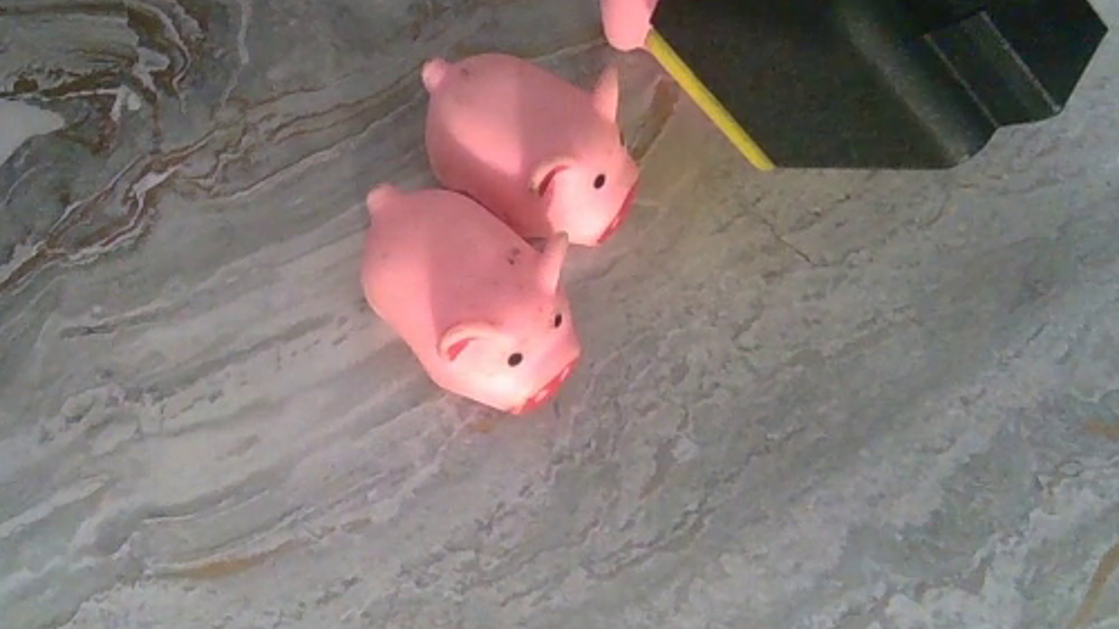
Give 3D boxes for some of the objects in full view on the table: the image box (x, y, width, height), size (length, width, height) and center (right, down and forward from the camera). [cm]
1. pink pig toy: [363, 184, 217, 230], [4.8, 3.1, 2.6], [-1.9, -0.1, 17.2] cm

